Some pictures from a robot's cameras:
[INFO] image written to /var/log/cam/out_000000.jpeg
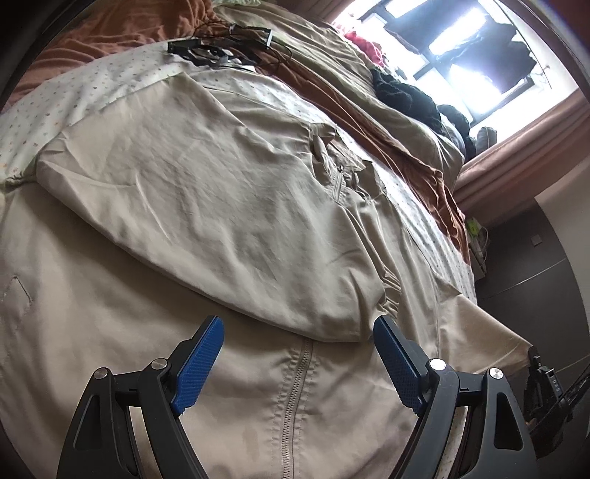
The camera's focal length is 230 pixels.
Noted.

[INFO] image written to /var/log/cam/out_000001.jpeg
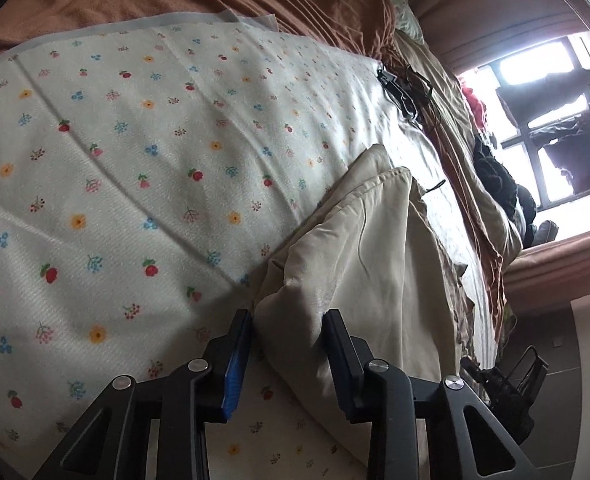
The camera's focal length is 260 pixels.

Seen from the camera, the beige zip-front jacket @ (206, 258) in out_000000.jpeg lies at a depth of 17.0 centimetres.
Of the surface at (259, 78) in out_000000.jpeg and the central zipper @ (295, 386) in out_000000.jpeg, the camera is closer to the central zipper @ (295, 386) in out_000000.jpeg.
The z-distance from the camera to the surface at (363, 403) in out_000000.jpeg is 19.1 centimetres.
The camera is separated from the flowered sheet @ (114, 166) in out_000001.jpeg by 9.2 centimetres.
